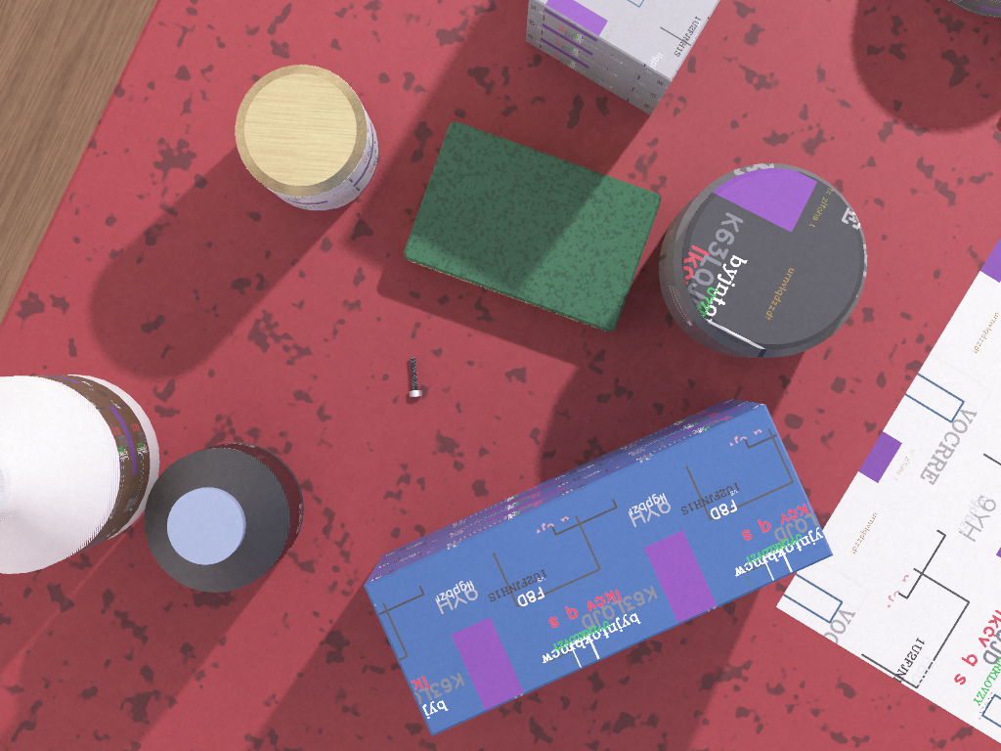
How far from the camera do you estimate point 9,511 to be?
1188mm

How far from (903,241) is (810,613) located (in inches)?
6.66

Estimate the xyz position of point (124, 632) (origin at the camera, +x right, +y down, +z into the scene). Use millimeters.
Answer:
(-166, 113, 1448)

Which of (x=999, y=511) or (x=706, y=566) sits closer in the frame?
(x=706, y=566)

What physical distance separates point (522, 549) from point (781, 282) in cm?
15.5

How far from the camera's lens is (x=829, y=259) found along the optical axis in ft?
4.267

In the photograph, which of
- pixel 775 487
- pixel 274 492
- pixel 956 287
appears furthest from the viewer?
pixel 956 287

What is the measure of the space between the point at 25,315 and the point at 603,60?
0.293m

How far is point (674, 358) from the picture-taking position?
1.448 metres

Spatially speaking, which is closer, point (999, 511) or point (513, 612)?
point (513, 612)

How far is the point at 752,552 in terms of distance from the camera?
1.247m

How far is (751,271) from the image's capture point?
130.1cm

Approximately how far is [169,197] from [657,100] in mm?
229

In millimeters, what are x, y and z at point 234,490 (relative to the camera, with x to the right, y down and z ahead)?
(-107, 46, 1313)

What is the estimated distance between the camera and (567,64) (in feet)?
4.720

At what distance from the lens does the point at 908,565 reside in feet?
4.750

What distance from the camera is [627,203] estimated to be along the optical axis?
1.418 m
